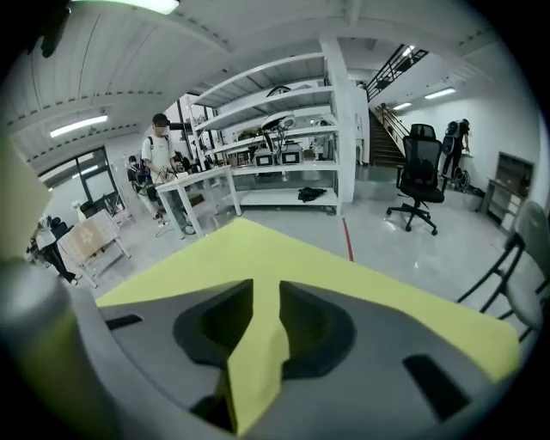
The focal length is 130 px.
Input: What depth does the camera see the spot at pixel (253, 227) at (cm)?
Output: 30.4 cm
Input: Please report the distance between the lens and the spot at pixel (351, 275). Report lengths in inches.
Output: 6.0 in
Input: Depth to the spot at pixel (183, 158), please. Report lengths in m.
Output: 4.118 m
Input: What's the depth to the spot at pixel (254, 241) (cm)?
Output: 25.8 cm
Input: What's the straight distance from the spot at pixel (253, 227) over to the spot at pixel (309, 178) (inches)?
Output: 83.9 in
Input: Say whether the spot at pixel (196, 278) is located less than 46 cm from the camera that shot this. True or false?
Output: True
